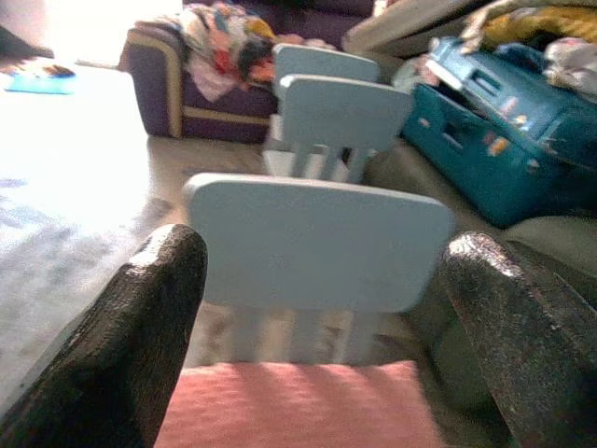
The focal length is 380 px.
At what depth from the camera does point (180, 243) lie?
0.294 ft

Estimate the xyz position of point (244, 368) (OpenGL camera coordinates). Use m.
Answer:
(-0.087, -0.226, -0.573)

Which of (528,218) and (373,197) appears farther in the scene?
(528,218)

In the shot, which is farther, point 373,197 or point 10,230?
point 10,230

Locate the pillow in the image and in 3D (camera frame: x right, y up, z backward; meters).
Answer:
(298, 405), at (-0.003, -0.260, -0.524)

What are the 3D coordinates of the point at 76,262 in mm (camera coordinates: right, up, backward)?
(-702, -132, -1161)

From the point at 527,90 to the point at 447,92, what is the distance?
298 mm

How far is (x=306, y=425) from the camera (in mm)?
502

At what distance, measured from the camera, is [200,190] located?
466 mm

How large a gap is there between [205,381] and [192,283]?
1.709ft

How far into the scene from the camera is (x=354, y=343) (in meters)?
0.618

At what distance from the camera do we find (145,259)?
7.8 cm

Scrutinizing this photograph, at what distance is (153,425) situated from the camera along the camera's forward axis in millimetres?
72

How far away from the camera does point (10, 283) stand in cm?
105.2

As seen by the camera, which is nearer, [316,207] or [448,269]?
[448,269]

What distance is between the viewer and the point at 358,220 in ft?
1.704

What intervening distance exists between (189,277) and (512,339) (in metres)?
0.071

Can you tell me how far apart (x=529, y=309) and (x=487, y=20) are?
1.239 m
